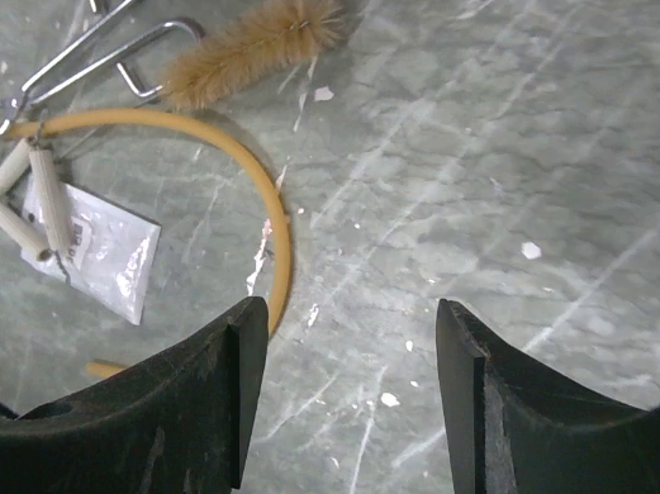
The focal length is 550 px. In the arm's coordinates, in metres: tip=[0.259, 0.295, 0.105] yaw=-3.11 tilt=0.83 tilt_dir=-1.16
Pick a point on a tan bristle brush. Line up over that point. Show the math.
Tan bristle brush: pixel (281, 32)
Going straight down, the gripper lands at: (441, 264)
Error right in the picture: about -0.061 m
Error up in the picture: about 0.096 m
Picture right, in the arm's axes = (cos(yaw), sin(yaw)) = (cos(-3.11), sin(-3.11)) = (-1.000, -0.032)
Picture up, in the arm's axes = (-sin(yaw), cos(yaw)) = (0.032, -1.000)
Move = error right * picture right + error up * picture up = -0.061 * (-1.000, -0.032) + 0.096 * (0.032, -1.000) = (0.064, -0.094) m
New position = tip + move = (0.259, 0.295) + (0.064, -0.094) = (0.323, 0.201) m
Length of the move = sqrt(0.064^2 + (-0.094)^2) = 0.114 m
Lined up before moving (within 0.02 m)? 0.114 >= 0.02, so no
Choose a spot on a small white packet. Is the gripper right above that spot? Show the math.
Small white packet: pixel (114, 240)
Going straight down, the gripper lands at: (441, 264)
Error right in the picture: about -0.182 m
Error up in the picture: about 0.004 m
Picture right, in the arm's axes = (cos(yaw), sin(yaw)) = (cos(-3.11), sin(-3.11)) = (-1.000, -0.032)
Picture up, in the arm's axes = (-sin(yaw), cos(yaw)) = (0.032, -1.000)
Move = error right * picture right + error up * picture up = -0.182 * (-1.000, -0.032) + 0.004 * (0.032, -1.000) = (0.182, 0.002) m
New position = tip + move = (0.259, 0.295) + (0.182, 0.002) = (0.441, 0.297) m
Length of the move = sqrt(0.182^2 + 0.002^2) = 0.182 m
Lined up (within 0.02 m)? 0.182 >= 0.02, so no
